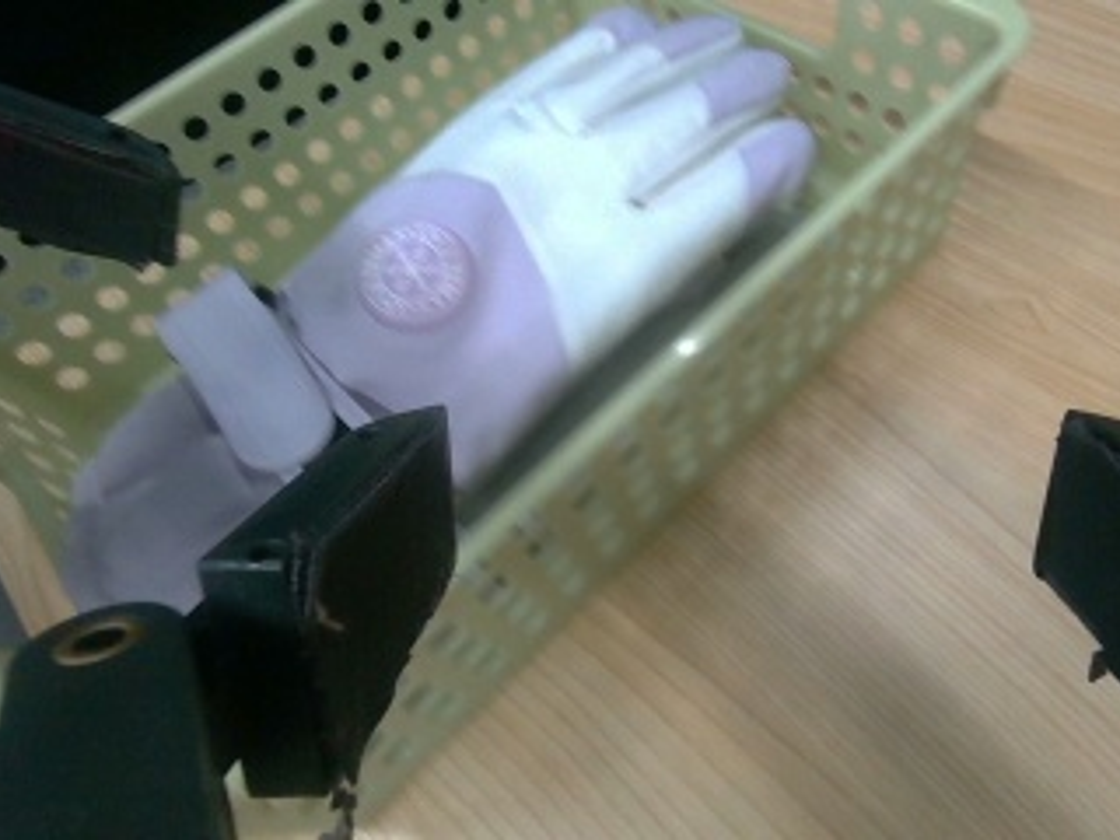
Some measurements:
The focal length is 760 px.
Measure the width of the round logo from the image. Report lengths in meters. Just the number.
0.029
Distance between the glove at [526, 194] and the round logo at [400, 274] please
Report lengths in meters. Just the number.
0.040
